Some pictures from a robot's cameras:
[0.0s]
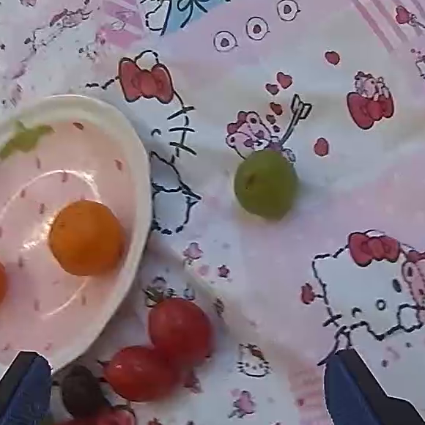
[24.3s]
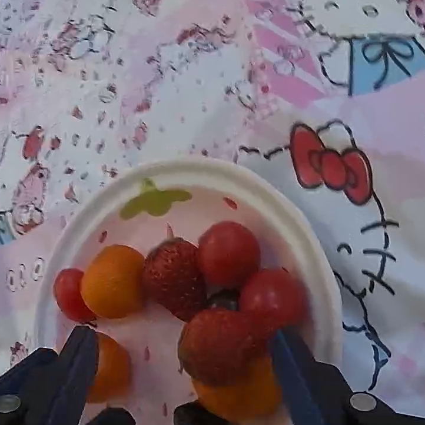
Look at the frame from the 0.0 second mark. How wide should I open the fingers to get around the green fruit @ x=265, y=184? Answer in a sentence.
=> It measures about 3.3 centimeters.
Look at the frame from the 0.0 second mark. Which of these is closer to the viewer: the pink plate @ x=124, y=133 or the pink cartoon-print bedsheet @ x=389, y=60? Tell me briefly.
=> Closer: the pink cartoon-print bedsheet
